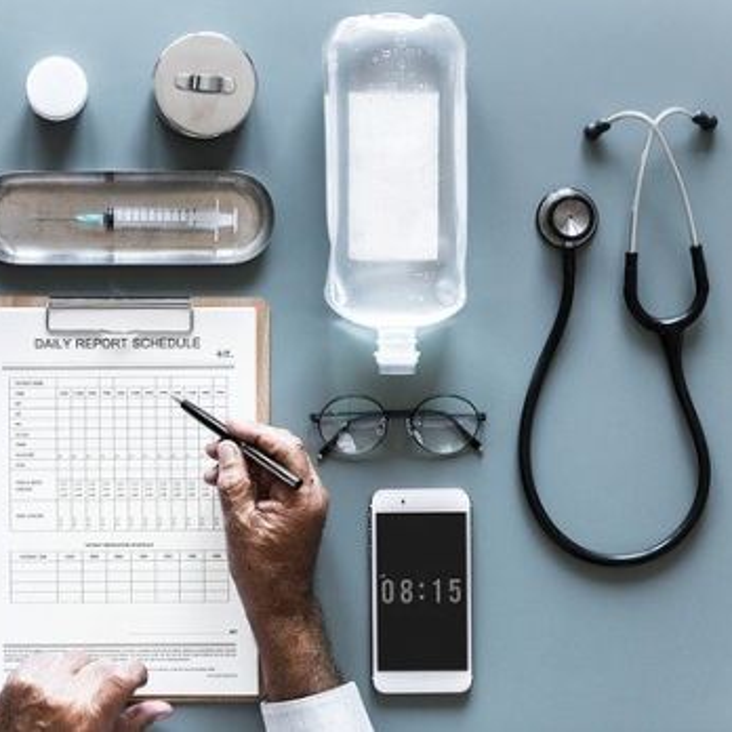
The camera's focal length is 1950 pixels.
| width (the iv fluid bag) (feet) | 0.3 |
| longest extent of the iv fluid bag (feet) | 0.9 |
